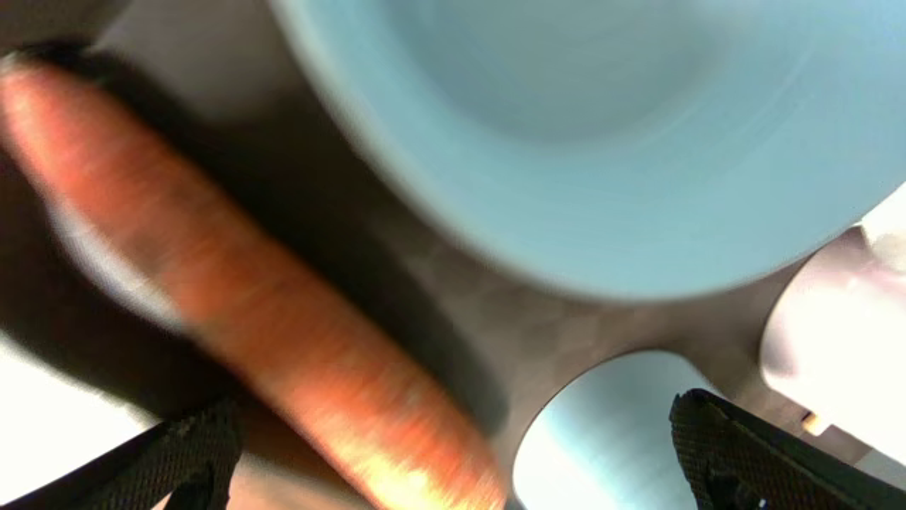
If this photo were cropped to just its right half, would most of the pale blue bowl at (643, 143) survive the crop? yes
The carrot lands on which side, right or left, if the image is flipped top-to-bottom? left
